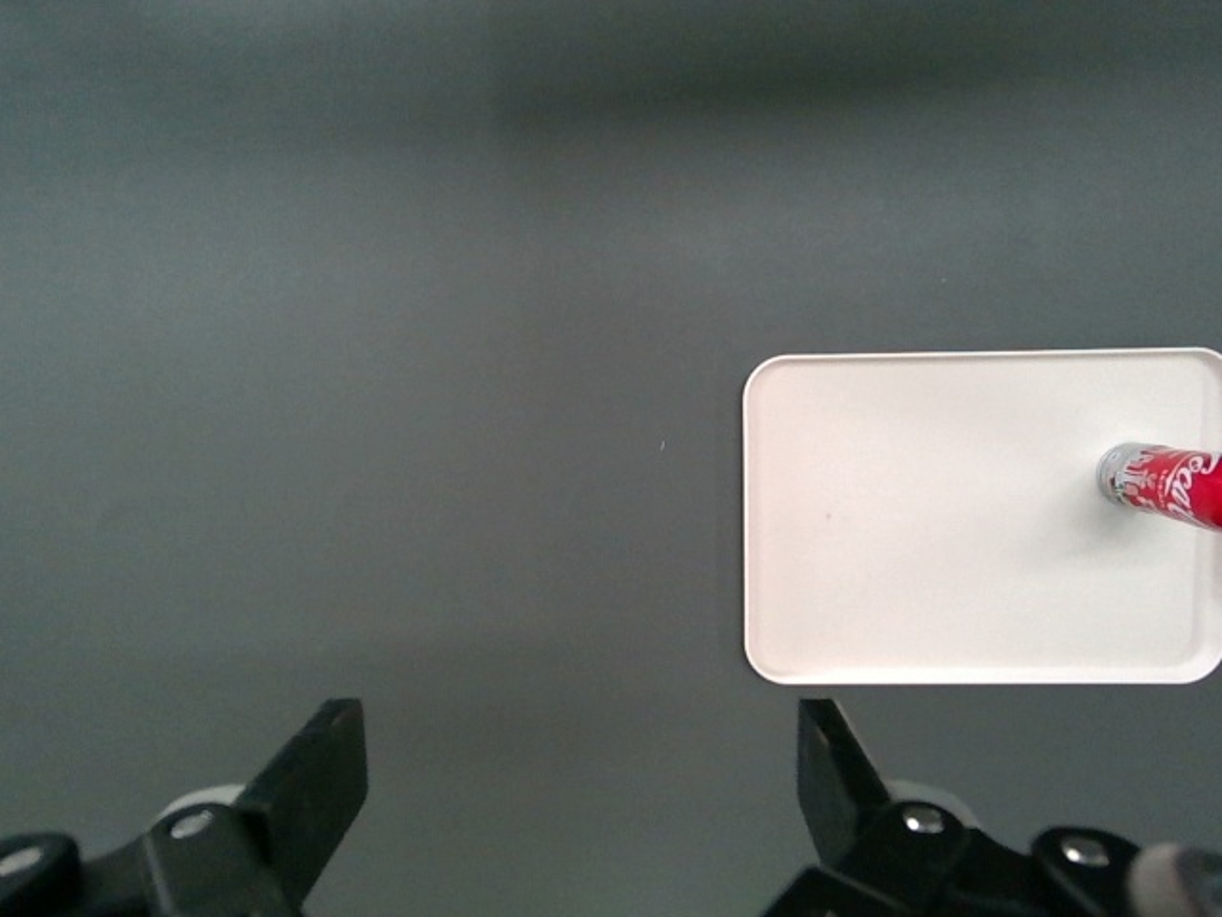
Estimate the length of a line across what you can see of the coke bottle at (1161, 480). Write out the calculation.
True span ~ 4.7 cm
Endpoints: (1158, 512), (1166, 448)
Span in the image = sqrt((1166 - 1158)**2 + (512 - 448)**2) = 64 px
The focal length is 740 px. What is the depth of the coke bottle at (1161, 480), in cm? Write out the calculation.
Depth = focal length * true span / span in the image = 740 * 4.7 / 64 = 54.3 cm
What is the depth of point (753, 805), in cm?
62.4
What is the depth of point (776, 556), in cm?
60.4
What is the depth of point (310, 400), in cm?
61.6
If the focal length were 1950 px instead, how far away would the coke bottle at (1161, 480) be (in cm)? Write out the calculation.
Depth = focal length * true span / span in the image = 1950 * 4.7 / 64 = 143.2 cm
